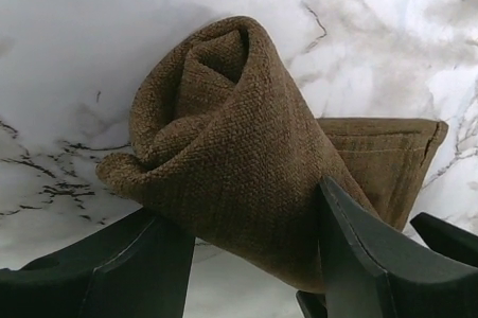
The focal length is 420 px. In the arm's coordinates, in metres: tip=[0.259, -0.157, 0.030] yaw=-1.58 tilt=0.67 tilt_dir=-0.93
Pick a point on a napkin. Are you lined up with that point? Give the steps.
Napkin: pixel (234, 141)
Going straight down, the gripper lands at: (256, 186)
Error right in the image ~ -0.014 m
Error up in the image ~ 0.030 m
Image right, in the arm's axes = (cos(yaw), sin(yaw)) = (cos(-1.58), sin(-1.58)) = (-0.009, -1.000)
Image up, in the arm's axes = (-sin(yaw), cos(yaw)) = (1.000, -0.009)
Move = error right * image right + error up * image up = -0.014 * (-0.009, -1.000) + 0.030 * (1.000, -0.009) = (0.030, 0.014) m
Target = tip + move = (0.259, -0.157) + (0.030, 0.014) = (0.289, -0.143) m
Length of the move = sqrt(0.030**2 + 0.014**2) = 0.033 m
Lined up (within 0.02 m)? 0.033 >= 0.02, so no
